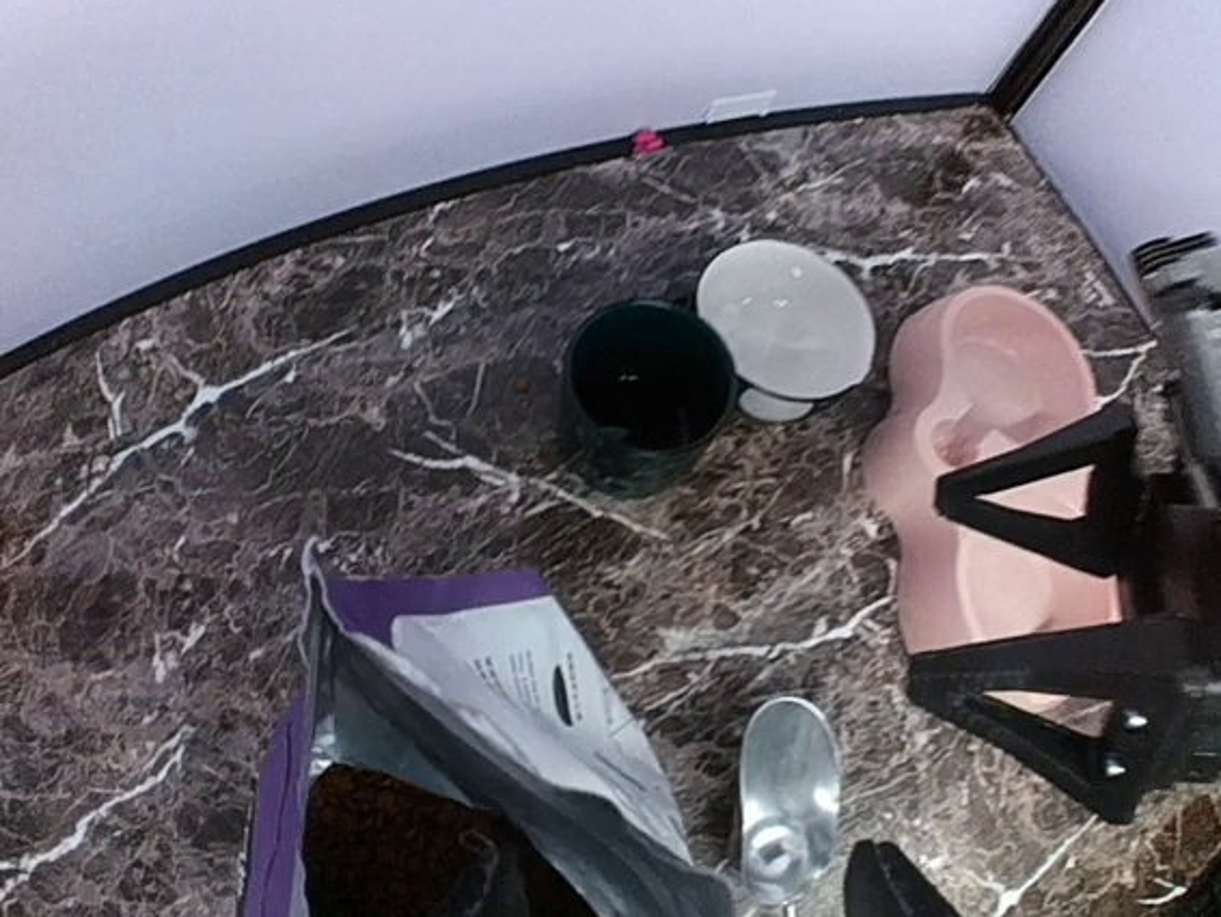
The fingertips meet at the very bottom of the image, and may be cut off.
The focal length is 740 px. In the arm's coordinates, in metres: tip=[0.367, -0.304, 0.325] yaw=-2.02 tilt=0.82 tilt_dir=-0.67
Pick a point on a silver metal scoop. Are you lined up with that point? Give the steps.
Silver metal scoop: pixel (788, 767)
Spot straight below the gripper: (554, 797)
Offset right in the picture ≈ 0.113 m
Offset up in the picture ≈ 0.016 m
Picture right, in the arm's axes = (cos(yaw), sin(yaw)) = (cos(-2.02), sin(-2.02)) = (-0.434, -0.901)
Picture up, in the arm's axes = (-sin(yaw), cos(yaw)) = (0.901, -0.434)
Move = offset right × picture right + offset up × picture up = 0.113 × (-0.434, -0.901) + 0.016 × (0.901, -0.434) = (-0.035, -0.109) m
Target = tip + move = (0.367, -0.304) + (-0.035, -0.109) = (0.332, -0.413) m
Distance to move = √((-0.035)² + (-0.109)²) = 0.114 m
Lined up (within 0.02 m)? 0.114 ≥ 0.02, so no
